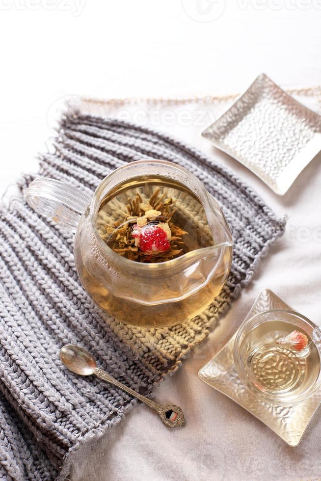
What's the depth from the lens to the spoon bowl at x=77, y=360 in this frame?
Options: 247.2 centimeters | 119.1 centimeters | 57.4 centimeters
57.4 centimeters
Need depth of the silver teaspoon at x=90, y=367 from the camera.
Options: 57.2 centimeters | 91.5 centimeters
57.2 centimeters
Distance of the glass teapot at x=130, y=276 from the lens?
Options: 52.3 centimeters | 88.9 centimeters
52.3 centimeters
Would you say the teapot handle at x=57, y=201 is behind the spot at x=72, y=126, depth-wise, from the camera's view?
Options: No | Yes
No
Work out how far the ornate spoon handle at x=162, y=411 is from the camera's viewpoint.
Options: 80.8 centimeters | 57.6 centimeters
57.6 centimeters
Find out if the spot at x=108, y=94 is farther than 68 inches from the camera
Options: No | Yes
No
